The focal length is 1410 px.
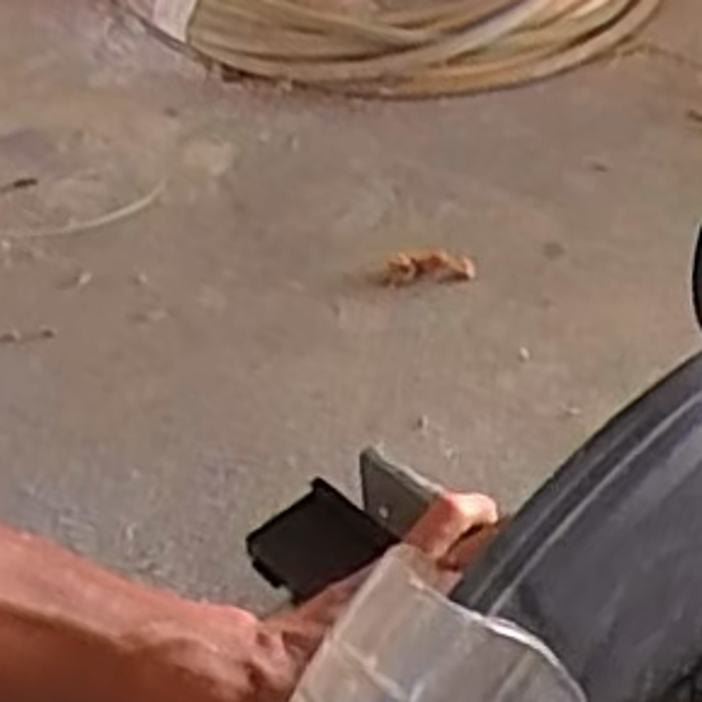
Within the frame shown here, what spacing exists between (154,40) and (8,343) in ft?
1.203

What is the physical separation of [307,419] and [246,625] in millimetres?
315

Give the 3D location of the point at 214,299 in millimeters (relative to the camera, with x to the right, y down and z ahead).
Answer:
(-87, -32, 913)

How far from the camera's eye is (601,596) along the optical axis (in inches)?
11.91

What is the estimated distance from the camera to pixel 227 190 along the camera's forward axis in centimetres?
100.9

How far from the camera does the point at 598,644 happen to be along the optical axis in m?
0.314

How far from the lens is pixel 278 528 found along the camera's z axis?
0.635m

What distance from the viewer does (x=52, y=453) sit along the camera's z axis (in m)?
0.827

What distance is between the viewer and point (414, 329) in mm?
880

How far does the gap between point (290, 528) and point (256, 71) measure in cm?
56.8

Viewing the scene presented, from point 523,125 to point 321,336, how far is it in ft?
0.894

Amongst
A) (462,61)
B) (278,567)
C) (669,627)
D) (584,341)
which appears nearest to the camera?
(669,627)

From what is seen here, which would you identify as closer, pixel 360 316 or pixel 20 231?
pixel 360 316

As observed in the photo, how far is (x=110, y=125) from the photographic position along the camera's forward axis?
1083mm

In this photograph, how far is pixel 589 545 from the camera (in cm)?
29.6

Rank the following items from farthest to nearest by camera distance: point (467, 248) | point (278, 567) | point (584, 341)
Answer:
point (467, 248) > point (584, 341) > point (278, 567)

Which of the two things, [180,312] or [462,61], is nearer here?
[180,312]

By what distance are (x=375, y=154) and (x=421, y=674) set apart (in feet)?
2.530

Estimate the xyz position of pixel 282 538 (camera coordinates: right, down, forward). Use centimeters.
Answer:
(-3.0, 8.4, 63.3)

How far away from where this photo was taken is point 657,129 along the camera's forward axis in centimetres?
103.3

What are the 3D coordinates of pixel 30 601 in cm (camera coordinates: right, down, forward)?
(-10.2, 8.0, 45.5)

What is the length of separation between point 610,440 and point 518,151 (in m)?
0.731

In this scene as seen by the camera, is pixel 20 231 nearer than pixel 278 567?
No
